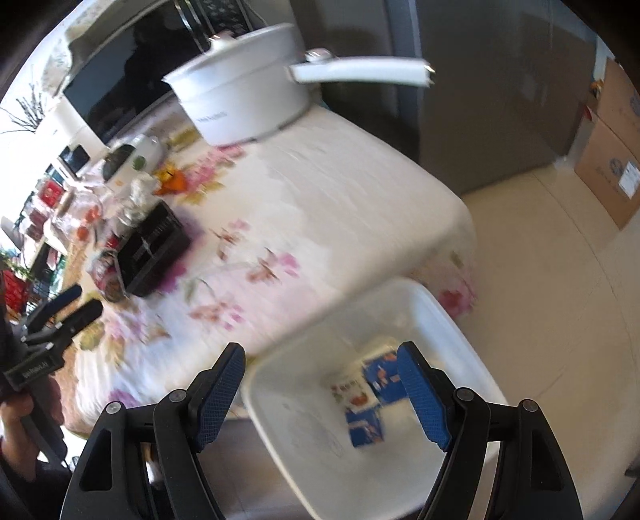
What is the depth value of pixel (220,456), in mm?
440 millimeters
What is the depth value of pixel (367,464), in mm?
354 millimeters
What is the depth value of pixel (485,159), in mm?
433 millimeters
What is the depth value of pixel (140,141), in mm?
374 millimeters
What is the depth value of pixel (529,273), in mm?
436 millimeters
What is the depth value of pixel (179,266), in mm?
265 millimeters
